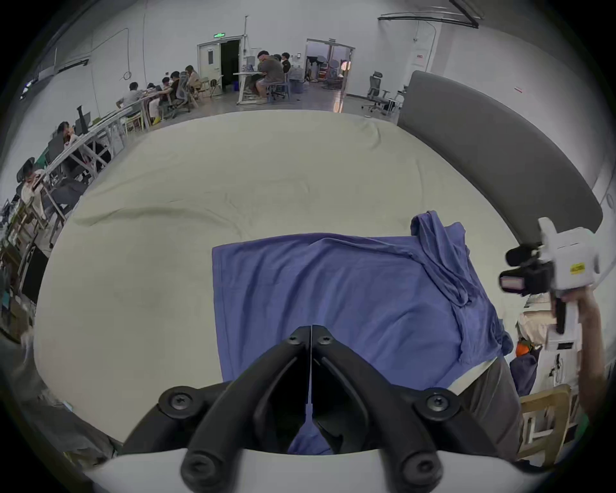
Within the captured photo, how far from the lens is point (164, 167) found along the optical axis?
0.468 meters

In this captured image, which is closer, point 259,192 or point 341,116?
point 259,192

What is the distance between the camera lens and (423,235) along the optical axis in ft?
1.128

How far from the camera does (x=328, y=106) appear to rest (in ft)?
11.381

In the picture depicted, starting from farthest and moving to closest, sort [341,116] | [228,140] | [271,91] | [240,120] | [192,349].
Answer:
1. [271,91]
2. [341,116]
3. [240,120]
4. [228,140]
5. [192,349]

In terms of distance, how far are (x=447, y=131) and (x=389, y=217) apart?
0.947 metres

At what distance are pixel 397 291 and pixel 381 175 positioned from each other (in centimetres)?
39.9

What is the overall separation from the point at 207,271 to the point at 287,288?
142 mm

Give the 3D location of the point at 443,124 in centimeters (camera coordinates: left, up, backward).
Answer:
(-81.8, 74.4, -73.9)

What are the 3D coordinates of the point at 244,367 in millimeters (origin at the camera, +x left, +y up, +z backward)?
(85, -162, -203)

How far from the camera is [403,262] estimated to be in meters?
0.324

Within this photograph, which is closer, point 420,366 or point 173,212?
point 420,366

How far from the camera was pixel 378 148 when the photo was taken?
680 millimetres

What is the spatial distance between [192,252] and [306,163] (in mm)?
397

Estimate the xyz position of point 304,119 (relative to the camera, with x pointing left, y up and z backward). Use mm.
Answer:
(21, 679, -824)

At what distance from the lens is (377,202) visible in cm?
43.7

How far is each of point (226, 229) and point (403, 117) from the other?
57.80 inches

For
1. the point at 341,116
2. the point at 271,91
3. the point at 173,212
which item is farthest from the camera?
the point at 271,91

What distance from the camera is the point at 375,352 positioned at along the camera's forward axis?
224 mm

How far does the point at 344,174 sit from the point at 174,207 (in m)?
0.465

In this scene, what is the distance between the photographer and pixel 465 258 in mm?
326

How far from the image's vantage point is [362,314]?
262 mm

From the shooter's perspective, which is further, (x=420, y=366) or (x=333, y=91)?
(x=333, y=91)
